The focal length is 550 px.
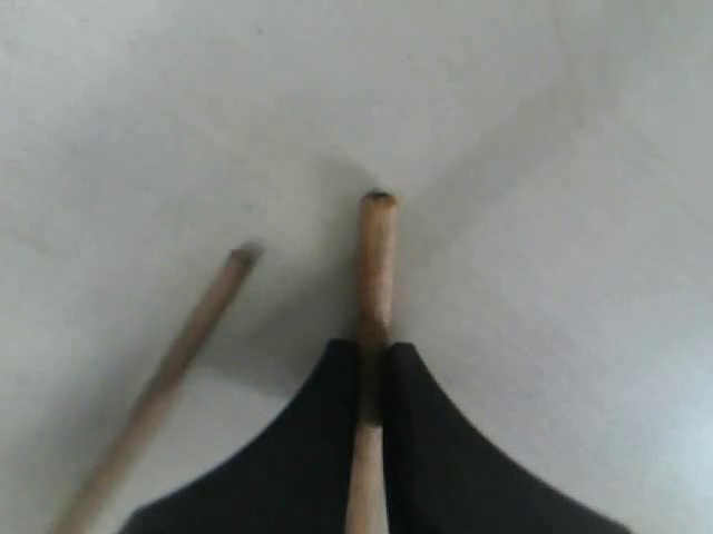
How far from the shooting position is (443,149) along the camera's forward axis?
9.6cm

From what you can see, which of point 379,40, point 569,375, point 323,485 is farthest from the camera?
point 569,375

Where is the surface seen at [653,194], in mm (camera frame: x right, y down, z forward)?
(57, -10, 105)

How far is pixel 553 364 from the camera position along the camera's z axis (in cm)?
11.8

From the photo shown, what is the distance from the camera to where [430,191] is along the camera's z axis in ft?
0.33

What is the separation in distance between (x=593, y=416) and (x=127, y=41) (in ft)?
0.39

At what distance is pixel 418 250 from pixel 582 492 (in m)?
0.08

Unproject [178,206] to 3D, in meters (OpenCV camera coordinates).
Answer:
(-0.030, -0.007, 0.094)

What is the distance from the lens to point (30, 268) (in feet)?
0.31

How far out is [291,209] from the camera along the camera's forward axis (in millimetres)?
97

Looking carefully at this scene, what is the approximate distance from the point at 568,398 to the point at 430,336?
37mm

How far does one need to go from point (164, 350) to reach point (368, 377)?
3.9 centimetres

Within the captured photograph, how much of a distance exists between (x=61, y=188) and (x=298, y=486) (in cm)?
6.1

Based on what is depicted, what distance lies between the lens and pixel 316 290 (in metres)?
0.10

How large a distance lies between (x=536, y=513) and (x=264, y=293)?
60 mm

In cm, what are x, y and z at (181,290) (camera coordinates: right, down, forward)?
(-3.2, 0.8, 10.0)

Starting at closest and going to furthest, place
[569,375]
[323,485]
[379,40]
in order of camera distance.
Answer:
[323,485], [379,40], [569,375]

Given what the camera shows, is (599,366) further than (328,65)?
Yes

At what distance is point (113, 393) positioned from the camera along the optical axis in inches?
4.20

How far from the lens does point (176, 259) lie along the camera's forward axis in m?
0.10

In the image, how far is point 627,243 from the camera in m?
0.11

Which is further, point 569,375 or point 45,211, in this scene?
point 569,375

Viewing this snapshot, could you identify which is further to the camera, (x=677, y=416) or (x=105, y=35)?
(x=677, y=416)
